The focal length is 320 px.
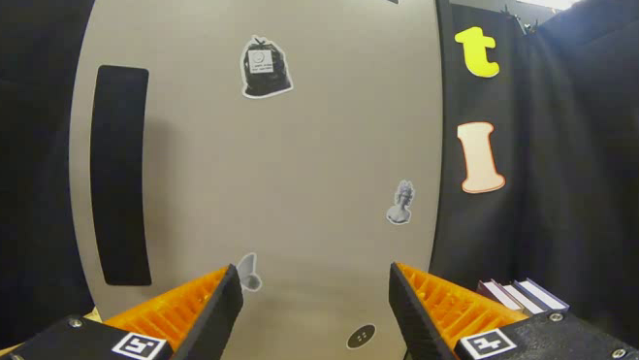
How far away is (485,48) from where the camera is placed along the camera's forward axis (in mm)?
1168

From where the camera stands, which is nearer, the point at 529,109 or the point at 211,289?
the point at 211,289

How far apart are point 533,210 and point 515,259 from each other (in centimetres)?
22.7

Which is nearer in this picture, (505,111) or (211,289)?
(211,289)

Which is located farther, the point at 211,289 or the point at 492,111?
the point at 492,111

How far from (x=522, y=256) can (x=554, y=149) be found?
1.545ft

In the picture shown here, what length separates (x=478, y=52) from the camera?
1165 millimetres

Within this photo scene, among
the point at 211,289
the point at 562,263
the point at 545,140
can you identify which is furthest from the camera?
the point at 545,140

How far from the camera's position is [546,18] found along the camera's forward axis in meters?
1.02

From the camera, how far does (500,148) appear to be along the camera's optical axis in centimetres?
107.9

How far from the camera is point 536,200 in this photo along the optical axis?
968mm

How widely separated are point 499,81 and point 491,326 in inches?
54.21

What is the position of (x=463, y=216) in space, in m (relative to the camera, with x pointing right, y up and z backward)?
(0.525, -0.170, -1.055)

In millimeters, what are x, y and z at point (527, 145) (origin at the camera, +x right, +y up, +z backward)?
(838, 121, -1047)

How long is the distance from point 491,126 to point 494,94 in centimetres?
17.3

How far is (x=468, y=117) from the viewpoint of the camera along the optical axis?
1.11m

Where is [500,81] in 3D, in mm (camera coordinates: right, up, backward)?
(799, 449, -1132)

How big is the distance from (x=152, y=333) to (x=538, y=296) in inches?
22.79

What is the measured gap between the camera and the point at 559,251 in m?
0.82

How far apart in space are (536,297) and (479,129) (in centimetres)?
86.2

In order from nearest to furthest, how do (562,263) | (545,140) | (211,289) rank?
1. (211,289)
2. (562,263)
3. (545,140)

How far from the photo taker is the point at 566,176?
868 mm

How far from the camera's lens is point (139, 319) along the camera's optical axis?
0.09m
